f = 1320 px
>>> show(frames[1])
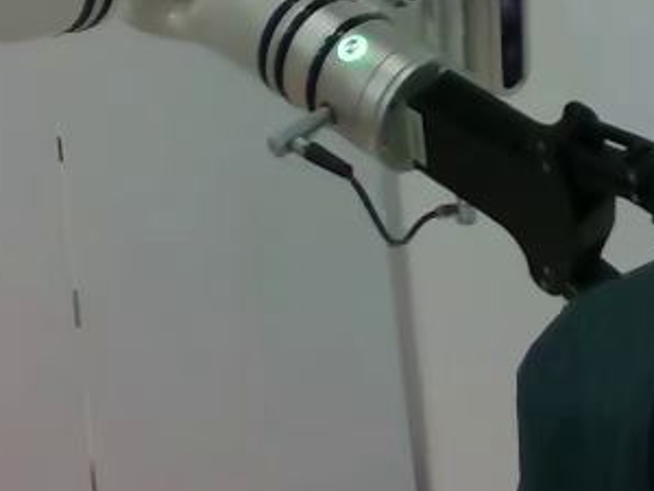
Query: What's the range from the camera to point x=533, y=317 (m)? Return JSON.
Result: {"answer_m": 1.19}
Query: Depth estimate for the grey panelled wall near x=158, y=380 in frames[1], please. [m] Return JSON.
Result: {"answer_m": 1.46}
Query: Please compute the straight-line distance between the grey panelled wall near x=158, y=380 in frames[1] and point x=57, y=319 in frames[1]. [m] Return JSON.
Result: {"answer_m": 0.12}
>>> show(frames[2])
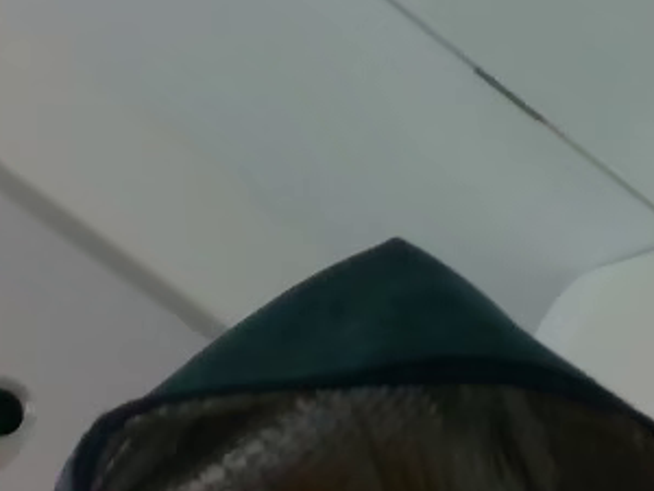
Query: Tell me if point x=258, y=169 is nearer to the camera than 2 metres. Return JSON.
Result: {"answer": true}
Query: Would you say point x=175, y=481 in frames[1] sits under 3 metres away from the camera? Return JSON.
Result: {"answer": true}
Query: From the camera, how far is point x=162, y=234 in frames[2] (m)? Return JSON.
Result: {"answer_m": 1.14}
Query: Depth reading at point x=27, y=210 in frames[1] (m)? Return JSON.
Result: {"answer_m": 1.43}
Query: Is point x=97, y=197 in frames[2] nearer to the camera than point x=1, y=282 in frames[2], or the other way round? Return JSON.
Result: {"answer": "point x=97, y=197 in frames[2]"}
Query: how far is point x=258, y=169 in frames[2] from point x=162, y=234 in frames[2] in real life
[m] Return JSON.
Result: {"answer_m": 0.26}
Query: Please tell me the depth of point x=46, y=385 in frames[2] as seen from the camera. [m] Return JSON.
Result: {"answer_m": 1.33}
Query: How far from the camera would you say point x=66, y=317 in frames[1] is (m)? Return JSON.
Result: {"answer_m": 1.45}
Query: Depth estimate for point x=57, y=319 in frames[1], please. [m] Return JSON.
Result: {"answer_m": 1.45}
